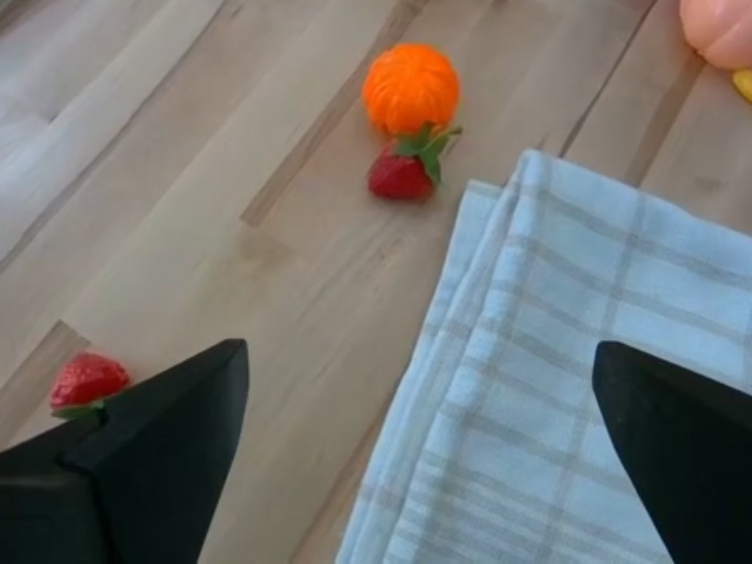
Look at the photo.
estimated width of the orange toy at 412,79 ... 0.049 meters.
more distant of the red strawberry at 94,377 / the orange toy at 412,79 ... The orange toy.
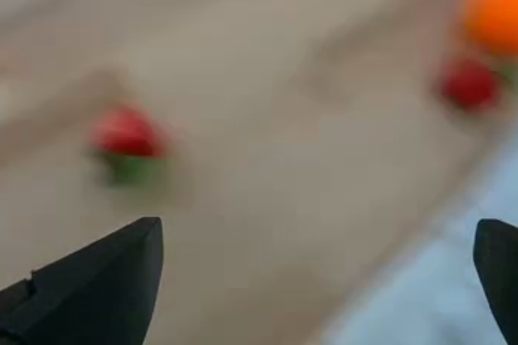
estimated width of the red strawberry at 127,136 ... 0.028 meters.
